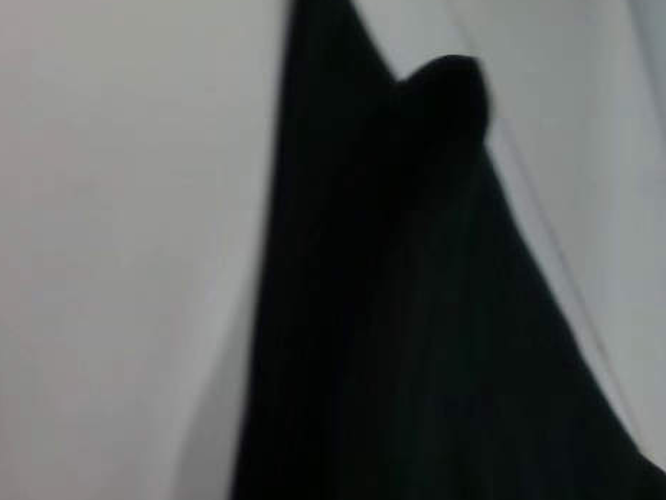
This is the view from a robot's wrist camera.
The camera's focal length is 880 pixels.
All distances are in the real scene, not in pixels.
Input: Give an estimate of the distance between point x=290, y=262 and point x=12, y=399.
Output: approximately 108 millimeters
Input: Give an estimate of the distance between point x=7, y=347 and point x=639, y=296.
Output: approximately 773 millimeters
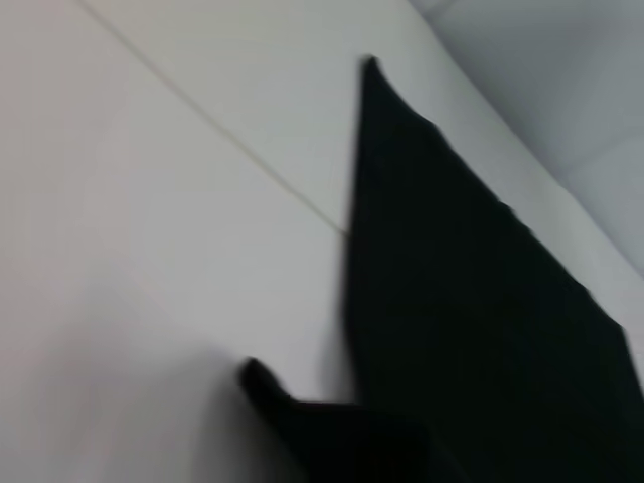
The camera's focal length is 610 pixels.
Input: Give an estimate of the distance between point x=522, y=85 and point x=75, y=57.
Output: approximately 822 millimeters
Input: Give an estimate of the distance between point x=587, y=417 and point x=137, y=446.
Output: approximately 453 millimeters
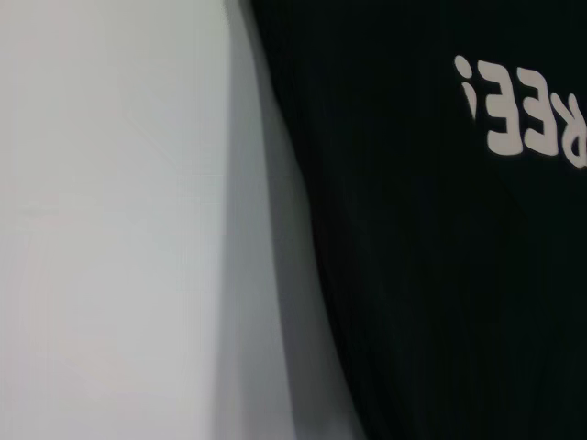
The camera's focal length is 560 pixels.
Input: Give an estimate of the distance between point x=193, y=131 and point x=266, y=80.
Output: approximately 44 millimeters
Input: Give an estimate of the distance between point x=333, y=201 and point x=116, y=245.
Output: approximately 87 millimeters
